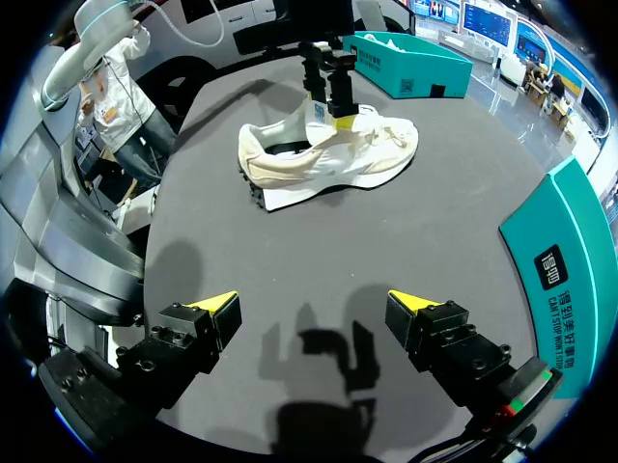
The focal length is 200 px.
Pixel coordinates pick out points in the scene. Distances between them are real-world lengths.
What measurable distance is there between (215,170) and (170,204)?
122 millimetres

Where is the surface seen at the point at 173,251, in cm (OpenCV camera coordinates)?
(-24.0, 5.1, 29.1)

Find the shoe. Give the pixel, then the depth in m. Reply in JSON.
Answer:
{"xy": [328, 155], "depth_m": 0.250}

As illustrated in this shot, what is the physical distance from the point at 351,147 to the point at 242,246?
0.669ft

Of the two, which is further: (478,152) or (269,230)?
(478,152)

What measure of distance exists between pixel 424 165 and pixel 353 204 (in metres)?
0.158

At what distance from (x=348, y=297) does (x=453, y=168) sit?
0.974 feet

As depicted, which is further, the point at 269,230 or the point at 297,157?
the point at 269,230

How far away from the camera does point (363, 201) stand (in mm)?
293

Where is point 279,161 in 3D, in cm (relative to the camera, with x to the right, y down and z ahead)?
(-4.1, -7.4, 24.3)

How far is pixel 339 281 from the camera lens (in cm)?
24.1

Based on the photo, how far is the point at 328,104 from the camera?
0.199 meters

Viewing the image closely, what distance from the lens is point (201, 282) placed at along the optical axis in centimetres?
25.9

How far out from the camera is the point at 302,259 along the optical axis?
0.854 ft

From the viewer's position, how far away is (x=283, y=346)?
0.680ft

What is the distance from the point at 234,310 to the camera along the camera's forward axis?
102mm

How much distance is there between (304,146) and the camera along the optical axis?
29.2cm

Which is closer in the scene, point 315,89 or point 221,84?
point 315,89
